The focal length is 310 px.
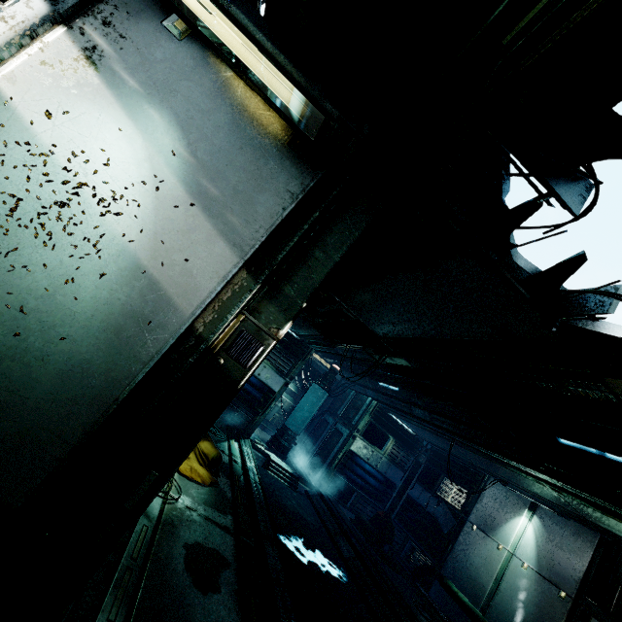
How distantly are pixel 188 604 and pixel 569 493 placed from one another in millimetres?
7755

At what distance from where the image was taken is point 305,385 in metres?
16.7

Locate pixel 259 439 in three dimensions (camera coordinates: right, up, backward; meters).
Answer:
(-2.24, -5.55, -13.40)

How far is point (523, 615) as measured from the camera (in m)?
8.09

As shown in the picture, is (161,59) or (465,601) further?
(465,601)

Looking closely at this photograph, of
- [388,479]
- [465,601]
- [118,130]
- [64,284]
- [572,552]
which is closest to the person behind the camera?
[64,284]

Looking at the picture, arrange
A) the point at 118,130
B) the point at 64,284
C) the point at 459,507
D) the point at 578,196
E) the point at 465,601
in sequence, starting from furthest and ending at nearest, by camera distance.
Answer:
the point at 459,507
the point at 465,601
the point at 578,196
the point at 118,130
the point at 64,284

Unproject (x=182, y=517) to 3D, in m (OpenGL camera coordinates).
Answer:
(-1.97, -3.16, -4.76)

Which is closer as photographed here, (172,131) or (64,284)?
(64,284)

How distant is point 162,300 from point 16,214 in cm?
83

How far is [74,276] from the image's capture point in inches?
66.1

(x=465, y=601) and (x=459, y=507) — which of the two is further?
(x=459, y=507)

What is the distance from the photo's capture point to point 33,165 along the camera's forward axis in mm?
1564

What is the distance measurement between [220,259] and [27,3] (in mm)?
1668

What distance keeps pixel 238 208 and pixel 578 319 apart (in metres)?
3.06

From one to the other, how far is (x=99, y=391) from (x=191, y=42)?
2161mm

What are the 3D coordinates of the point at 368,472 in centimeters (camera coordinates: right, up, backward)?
(254, -710, -1365)

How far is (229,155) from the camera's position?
77.2 inches

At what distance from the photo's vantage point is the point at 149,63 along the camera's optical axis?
186 cm

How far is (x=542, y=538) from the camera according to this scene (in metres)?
8.83

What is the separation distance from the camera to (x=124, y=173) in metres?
1.78

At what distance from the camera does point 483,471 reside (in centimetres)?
1128

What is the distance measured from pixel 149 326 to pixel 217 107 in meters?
1.42
